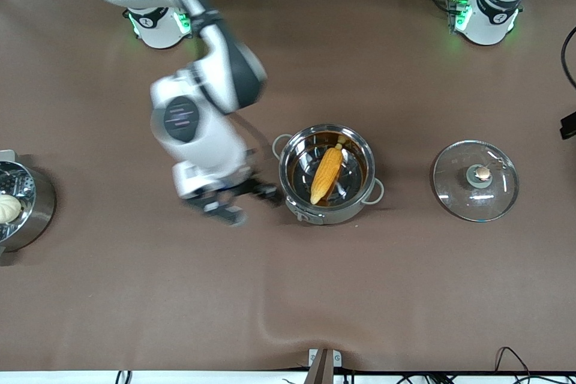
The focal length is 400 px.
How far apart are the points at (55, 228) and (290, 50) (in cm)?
84.6
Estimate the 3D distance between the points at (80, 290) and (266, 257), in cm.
48.6
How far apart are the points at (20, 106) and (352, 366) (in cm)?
122.6
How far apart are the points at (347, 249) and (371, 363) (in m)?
0.277
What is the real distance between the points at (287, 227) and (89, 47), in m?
0.895
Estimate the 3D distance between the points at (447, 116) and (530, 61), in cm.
33.2
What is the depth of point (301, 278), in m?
1.023
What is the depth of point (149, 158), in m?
1.150
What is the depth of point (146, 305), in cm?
100.8
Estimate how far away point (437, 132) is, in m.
1.157
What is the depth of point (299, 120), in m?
1.181
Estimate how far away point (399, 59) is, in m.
1.248
